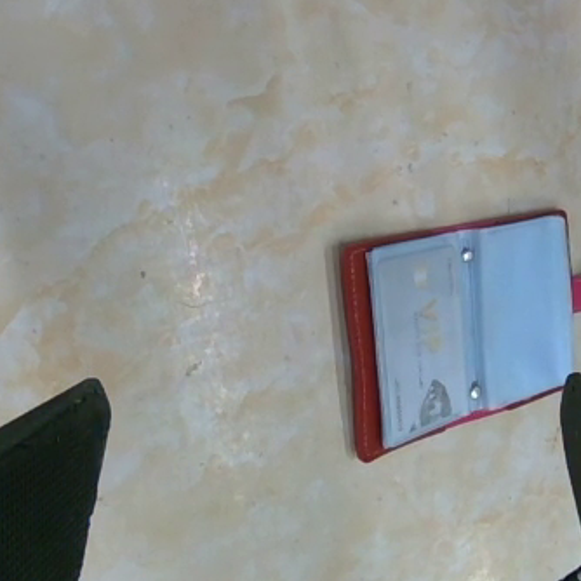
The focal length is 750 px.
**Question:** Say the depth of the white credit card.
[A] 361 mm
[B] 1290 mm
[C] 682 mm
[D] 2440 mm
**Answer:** [A] 361 mm

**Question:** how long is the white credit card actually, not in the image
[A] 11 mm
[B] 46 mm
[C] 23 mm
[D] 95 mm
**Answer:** [D] 95 mm

